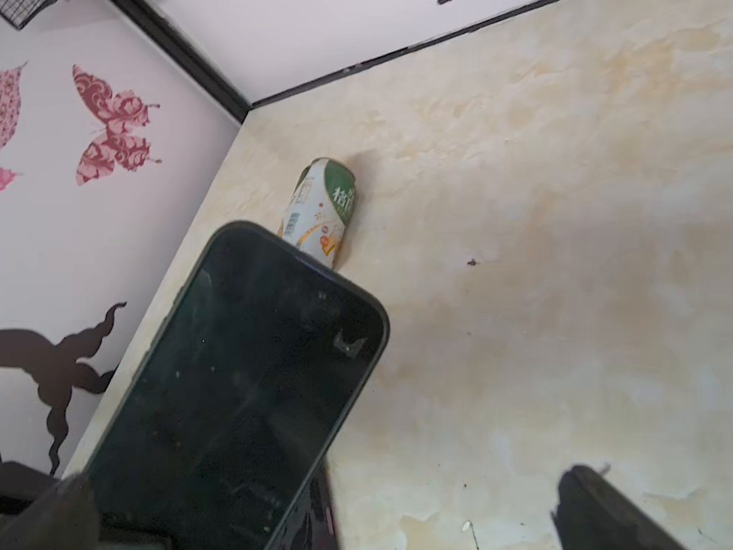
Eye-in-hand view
Estimate the straight-line distance from the gripper tips to the phone @ (256, 367). (in cm) Round it. Number only.
8
